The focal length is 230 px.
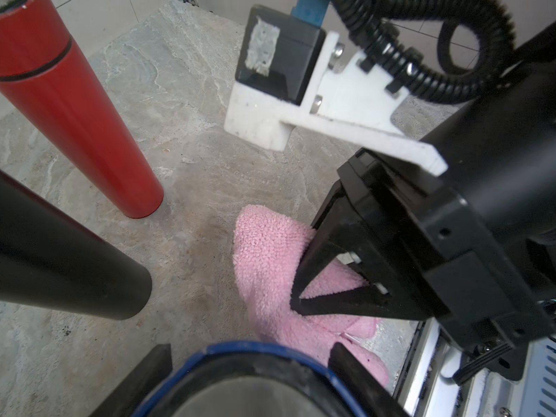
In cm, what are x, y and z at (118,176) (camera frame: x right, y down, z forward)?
(-17.1, -3.2, 23.0)

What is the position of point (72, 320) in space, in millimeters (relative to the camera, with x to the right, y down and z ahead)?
(-237, 121, 236)

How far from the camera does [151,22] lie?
1.674 feet

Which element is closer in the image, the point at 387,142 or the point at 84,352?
the point at 387,142

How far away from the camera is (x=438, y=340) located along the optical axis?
265 millimetres

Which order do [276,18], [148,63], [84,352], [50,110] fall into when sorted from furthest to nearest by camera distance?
[148,63]
[84,352]
[50,110]
[276,18]

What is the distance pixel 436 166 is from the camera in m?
0.09

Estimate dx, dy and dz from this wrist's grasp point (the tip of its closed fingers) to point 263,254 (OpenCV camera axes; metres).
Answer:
(0.002, -0.027, 0.051)

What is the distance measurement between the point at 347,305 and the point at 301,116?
102 millimetres

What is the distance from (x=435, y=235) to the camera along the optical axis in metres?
0.09

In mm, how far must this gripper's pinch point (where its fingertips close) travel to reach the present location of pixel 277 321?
56

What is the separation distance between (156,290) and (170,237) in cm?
6.4

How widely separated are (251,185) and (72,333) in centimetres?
27.2

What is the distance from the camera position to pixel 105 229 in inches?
11.31

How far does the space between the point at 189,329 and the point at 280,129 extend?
0.24m

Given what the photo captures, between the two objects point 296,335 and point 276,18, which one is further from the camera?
point 296,335

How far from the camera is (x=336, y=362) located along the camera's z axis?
0.09 meters

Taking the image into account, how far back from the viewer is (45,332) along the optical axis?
0.748ft

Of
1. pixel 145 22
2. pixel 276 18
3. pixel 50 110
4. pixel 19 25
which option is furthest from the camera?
pixel 145 22

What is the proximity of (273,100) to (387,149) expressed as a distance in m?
0.05

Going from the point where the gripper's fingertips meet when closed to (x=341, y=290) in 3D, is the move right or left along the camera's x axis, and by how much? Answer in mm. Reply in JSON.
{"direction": "right", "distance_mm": 49}

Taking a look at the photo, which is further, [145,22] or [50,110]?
[145,22]

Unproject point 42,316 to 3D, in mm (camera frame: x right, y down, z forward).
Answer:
(-276, 117, 235)

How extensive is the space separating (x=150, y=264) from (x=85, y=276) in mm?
120

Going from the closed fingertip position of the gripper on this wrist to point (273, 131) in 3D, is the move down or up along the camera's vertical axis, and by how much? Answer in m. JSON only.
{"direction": "up", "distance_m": 0.085}

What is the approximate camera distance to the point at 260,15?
0.09 meters

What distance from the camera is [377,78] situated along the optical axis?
3.79 inches
